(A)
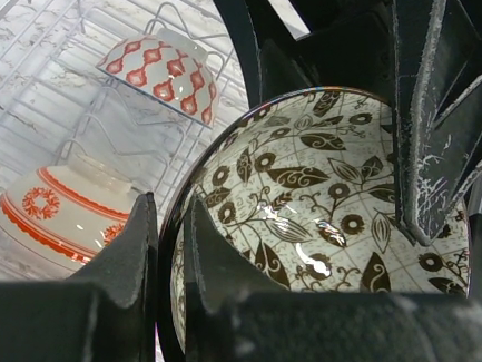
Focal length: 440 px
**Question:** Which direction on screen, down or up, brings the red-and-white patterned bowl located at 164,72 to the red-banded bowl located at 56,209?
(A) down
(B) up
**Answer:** A

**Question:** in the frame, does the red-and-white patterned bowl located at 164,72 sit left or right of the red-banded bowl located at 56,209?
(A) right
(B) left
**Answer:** A

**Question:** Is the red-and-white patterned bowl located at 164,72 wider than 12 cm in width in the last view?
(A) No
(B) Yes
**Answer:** A

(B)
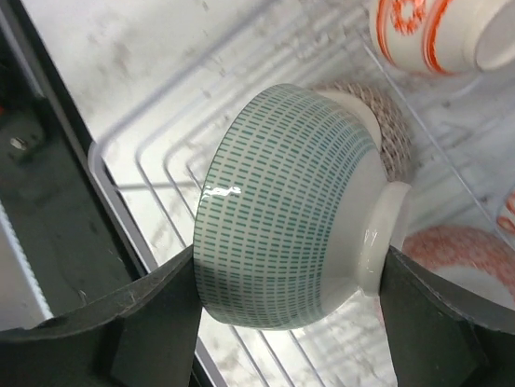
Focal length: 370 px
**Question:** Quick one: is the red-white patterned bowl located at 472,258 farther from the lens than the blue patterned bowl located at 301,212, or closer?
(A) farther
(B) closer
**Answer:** A

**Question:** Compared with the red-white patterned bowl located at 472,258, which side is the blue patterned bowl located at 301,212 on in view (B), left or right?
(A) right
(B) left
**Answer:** B

